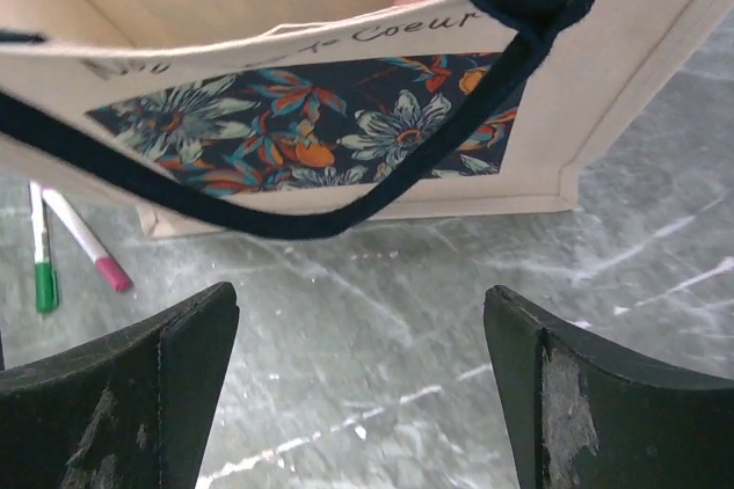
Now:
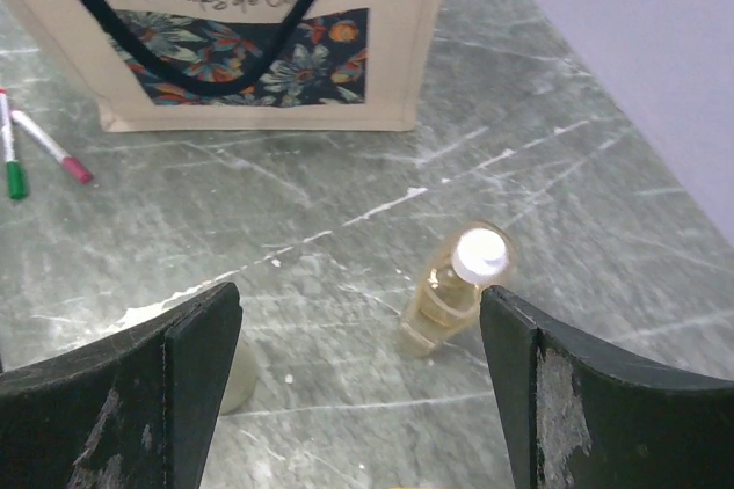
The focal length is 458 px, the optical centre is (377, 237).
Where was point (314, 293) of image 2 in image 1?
[414, 487]
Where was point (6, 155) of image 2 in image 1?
[35, 253]
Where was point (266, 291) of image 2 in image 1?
[345, 475]
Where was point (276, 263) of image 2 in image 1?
[361, 433]
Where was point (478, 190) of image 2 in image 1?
[675, 330]
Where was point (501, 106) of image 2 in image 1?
[718, 178]
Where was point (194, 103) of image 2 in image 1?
[255, 190]
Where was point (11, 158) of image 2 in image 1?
[41, 256]
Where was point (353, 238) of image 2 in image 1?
[472, 400]
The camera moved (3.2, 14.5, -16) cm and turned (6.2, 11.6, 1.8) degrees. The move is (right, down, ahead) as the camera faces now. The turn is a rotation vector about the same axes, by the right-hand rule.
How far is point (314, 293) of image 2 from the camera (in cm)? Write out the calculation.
Match in image 1: (414, 487)
Lens distortion: small
Without the rotation = (414, 487) rotated by (-6.2, -11.6, -1.8) degrees = (329, 557)
Disparity in y = 557 - 293 = 264 px
Pixels from centre = 557 - 237 = 320 px
Depth = (focal length * move down - pixels from centre * move ahead) / disparity = (458 * 14.5 - 320 * (-16)) / 264 = (6641 - (-5120)) / 264 = 11761 / 264 = 44.5 cm
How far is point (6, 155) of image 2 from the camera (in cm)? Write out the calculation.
Match in image 1: (35, 253)
Lens distortion: small
Without the rotation = (35, 253) rotated by (-6.2, -11.6, -1.8) degrees = (-142, 327)
Disparity in y = 327 - 155 = 172 px
Pixels from centre = 327 - 237 = 90 px
Depth = (focal length * move down - pixels from centre * move ahead) / disparity = (458 * 14.5 - 90 * (-16)) / 172 = (6641 - (-1440)) / 172 = 8081 / 172 = 47.0 cm
